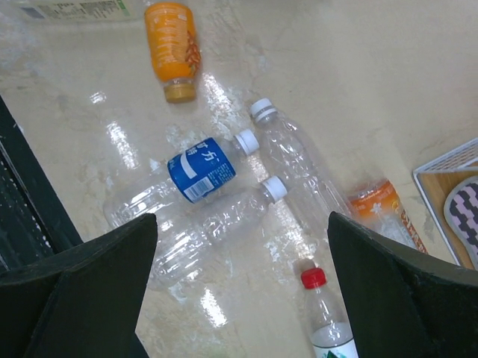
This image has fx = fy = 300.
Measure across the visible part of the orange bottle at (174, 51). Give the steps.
Actual span ~ 6.3 cm
Opposite edges: (150, 56), (197, 47)
Span in pixels = sqrt((197 - 150)**2 + (56 - 47)**2) = 48 px
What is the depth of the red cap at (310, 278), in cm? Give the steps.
Actual span ~ 3.1 cm
Opposite edges: (301, 281), (324, 275)
Span in pixels = sqrt((324 - 301)**2 + (281 - 275)**2) = 24 px
Distance from the camera = focal length * actual span / span in pixels = 300 * 3.1 / 24 = 38.8 cm
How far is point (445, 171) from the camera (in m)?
0.356
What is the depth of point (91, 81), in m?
0.413
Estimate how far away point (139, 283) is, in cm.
12.4
